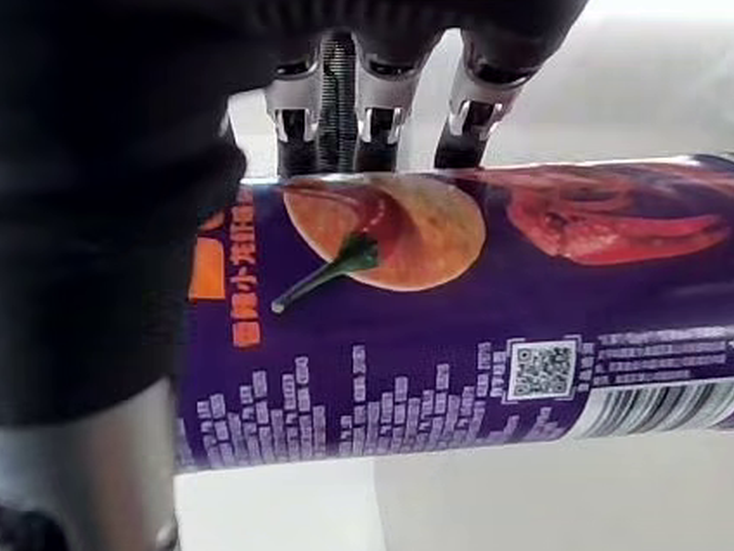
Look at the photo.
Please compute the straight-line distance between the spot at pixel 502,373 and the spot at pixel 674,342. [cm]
I'd say 4.0 cm.
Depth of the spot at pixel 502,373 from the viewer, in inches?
The spot at pixel 502,373 sits about 4.0 in away.
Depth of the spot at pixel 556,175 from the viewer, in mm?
Estimated at 123 mm.
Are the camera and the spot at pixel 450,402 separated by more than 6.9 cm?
yes
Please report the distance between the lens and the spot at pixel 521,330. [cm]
10.3 cm from the camera.
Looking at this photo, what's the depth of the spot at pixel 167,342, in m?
Approximately 0.064 m.
